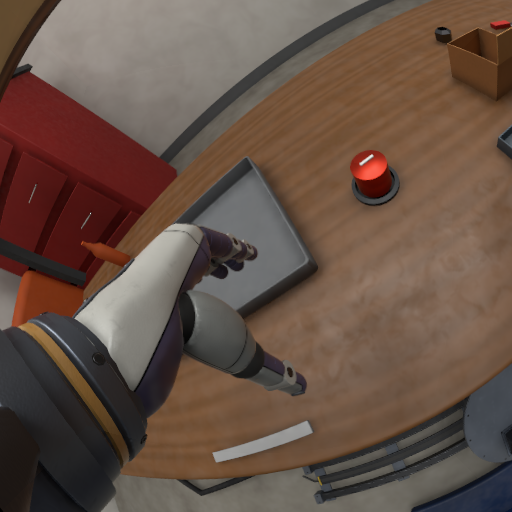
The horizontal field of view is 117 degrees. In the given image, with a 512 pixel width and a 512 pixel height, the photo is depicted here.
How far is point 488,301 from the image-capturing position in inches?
9.88

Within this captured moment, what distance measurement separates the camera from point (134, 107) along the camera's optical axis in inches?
101.68

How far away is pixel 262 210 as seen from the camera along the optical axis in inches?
22.48

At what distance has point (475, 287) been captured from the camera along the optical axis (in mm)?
270

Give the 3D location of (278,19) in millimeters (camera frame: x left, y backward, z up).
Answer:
(-286, -2170, 3001)

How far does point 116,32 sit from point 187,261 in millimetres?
3418

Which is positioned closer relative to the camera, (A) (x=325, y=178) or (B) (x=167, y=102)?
(A) (x=325, y=178)

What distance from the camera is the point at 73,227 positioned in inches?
72.71

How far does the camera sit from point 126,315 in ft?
0.232

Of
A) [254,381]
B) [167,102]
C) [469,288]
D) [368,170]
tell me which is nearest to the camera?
[254,381]

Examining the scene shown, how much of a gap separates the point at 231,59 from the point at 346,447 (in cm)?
359.2

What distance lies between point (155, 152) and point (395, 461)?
405.4 cm

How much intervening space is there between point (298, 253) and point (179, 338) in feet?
1.334

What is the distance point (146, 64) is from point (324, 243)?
10.583 feet

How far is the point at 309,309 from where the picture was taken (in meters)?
0.427

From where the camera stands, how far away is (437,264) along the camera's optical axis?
1.049 ft

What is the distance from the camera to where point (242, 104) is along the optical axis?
279.8 cm

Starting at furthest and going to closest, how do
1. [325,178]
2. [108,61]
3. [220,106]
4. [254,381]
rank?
[220,106], [108,61], [325,178], [254,381]

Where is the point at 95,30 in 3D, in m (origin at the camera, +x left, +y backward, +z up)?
(1.833, -1.596, 2.575)

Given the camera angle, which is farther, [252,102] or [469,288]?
[252,102]

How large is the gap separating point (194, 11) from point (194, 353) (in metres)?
3.439

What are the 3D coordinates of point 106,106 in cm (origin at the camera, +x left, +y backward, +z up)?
(191.1, -241.0, 191.1)

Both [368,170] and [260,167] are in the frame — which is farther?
[260,167]
